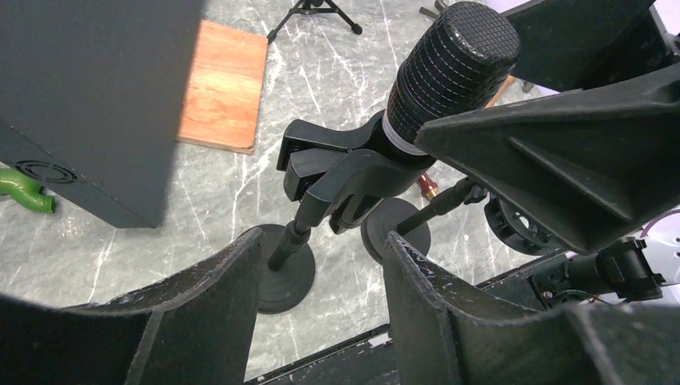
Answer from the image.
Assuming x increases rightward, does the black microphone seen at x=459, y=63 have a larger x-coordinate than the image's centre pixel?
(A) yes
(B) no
(A) yes
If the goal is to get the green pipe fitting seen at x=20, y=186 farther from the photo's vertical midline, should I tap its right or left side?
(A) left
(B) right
(B) right
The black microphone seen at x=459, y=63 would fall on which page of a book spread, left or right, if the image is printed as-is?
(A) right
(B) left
(A) right
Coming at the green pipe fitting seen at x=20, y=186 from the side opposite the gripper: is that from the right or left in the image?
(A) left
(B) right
(A) left
